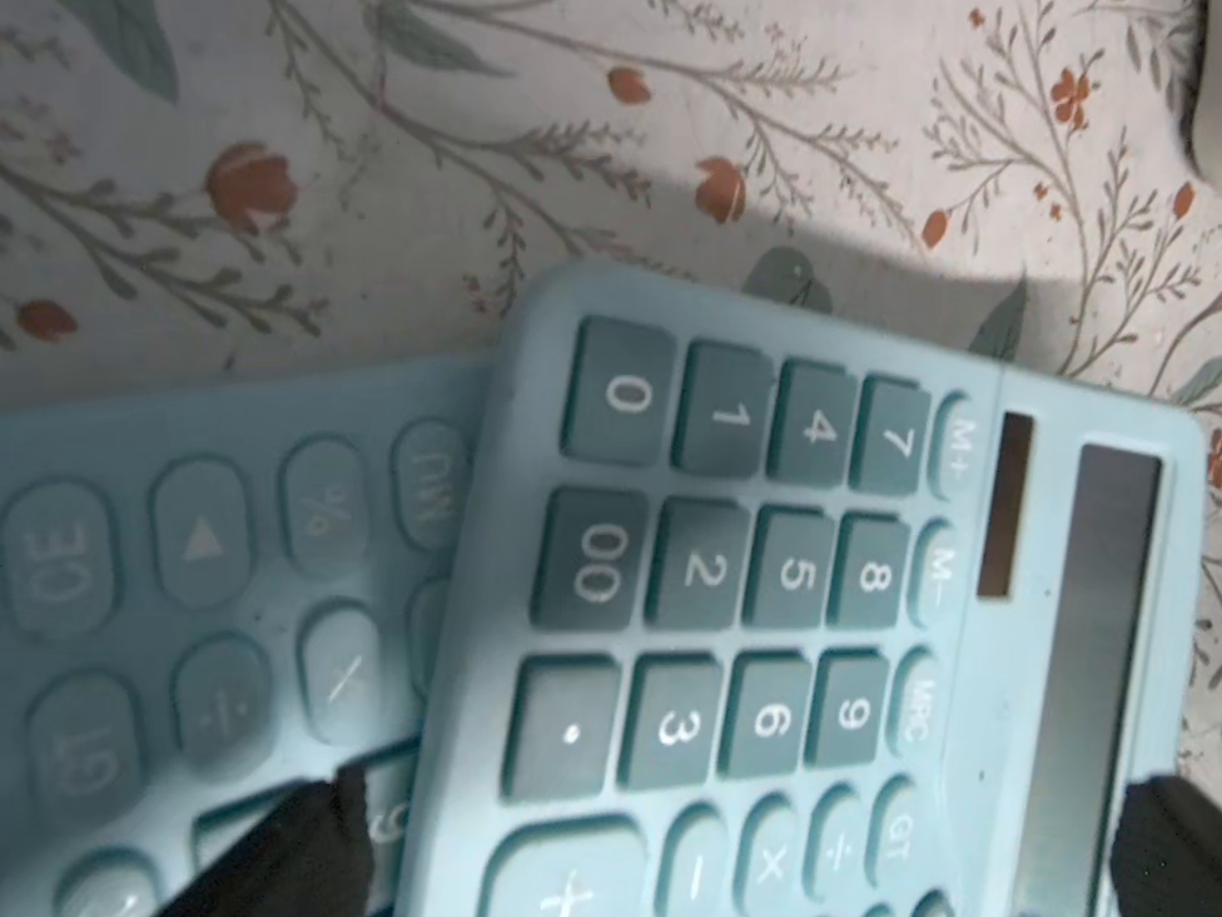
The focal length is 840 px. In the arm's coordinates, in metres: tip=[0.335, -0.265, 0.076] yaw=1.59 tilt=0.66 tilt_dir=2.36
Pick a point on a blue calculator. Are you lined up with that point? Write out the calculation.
Blue calculator: at (810, 675)
Spot straight below the gripper: (639, 726)
Offset right in the image ≈ 0.029 m
Offset up in the image ≈ 0.000 m
Image right, in the arm's axes = (cos(yaw), sin(yaw)) = (cos(1.59), sin(1.59)) = (-0.019, 1.000)
Image up, in the arm's axes = (-sin(yaw), cos(yaw)) = (-1.000, -0.019)
Move = offset right × image right + offset up × image up = 0.029 × (-0.019, 1.000) + 0.000 × (-1.000, -0.019) = (-0.001, 0.029) m
Goal = tip + move = (0.335, -0.265) + (-0.001, 0.029) = (0.334, -0.236) m
Distance to move = √((-0.001)² + 0.029²) = 0.029 m
Lined up (within 0.02 m)? 0.029 ≥ 0.02, so no
